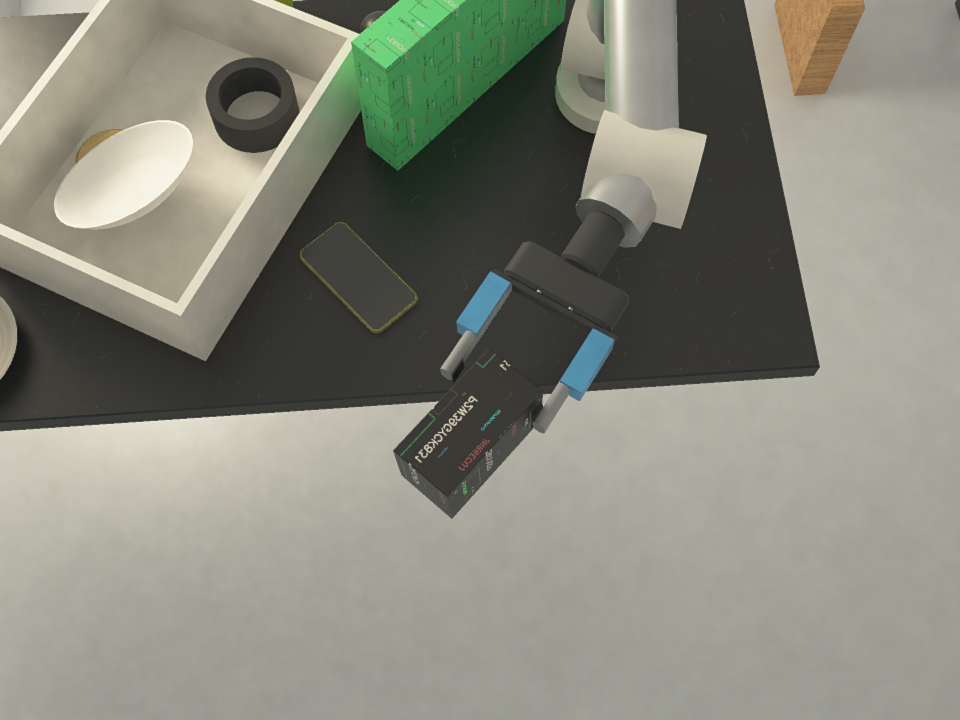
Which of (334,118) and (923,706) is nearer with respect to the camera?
(334,118)

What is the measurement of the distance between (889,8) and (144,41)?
5.800 ft

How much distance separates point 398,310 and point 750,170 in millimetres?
466

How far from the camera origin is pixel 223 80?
1392mm

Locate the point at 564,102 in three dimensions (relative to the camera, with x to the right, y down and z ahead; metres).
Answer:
(0.103, -0.315, 1.408)

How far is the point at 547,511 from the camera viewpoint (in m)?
2.099

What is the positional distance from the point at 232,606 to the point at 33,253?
966 mm

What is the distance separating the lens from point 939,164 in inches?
94.25

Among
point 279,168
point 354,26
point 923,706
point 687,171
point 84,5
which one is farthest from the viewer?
point 84,5

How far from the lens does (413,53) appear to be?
124.2cm

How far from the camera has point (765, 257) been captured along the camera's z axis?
4.453ft

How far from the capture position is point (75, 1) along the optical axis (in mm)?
2553

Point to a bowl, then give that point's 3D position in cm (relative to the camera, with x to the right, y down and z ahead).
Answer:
(125, 176), at (-41.6, -21.5, 134.8)

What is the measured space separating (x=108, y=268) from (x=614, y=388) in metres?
0.606

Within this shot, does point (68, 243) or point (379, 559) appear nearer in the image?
point (68, 243)

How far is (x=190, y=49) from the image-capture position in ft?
4.819

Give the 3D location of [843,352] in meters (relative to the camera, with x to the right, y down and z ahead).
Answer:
(0.703, -0.015, 2.225)

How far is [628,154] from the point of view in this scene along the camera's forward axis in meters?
1.089
